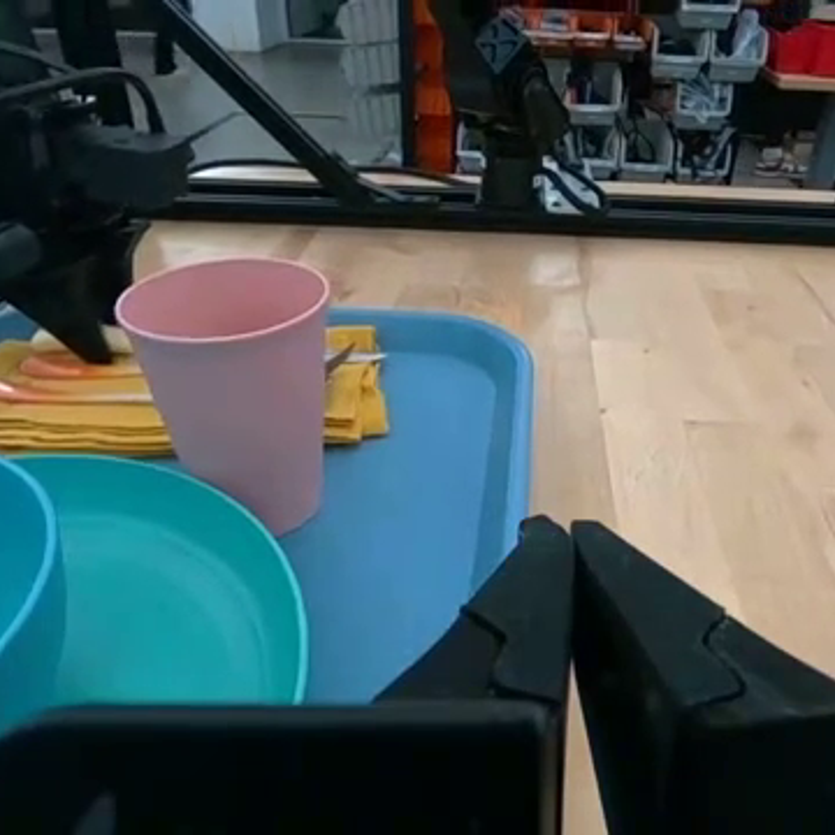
Q: How wide is the cup located at <247, 418>, for grasping purposes, in centimetres? Just the number.
A: 6.7
Q: How long is the cup located at <247, 418>, as best you can tell, in centimetres? Just the number.
A: 10.3
Q: what is distance of the cup located at <247, 418> to the camera
[centimetres] Just the number.
A: 30.5
